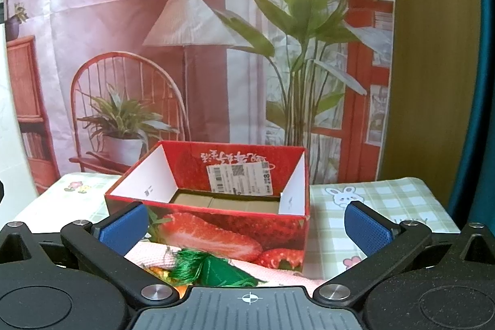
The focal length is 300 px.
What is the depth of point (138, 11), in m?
0.717
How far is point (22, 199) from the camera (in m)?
1.038
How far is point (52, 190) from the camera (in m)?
0.641
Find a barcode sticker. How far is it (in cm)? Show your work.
Position in the image: (250, 177)
Endpoints: (210, 182), (270, 178)
Size in pixels = √((270 − 210)² + (182 − 178)²) = 60 px
Actual size ≈ 13.2 cm
Distance from the camera = focal length × actual size ÷ size in pixels = 300 × 13.2 ÷ 60 = 66.0 cm
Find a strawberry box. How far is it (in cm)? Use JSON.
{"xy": [232, 201], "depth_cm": 63.9}
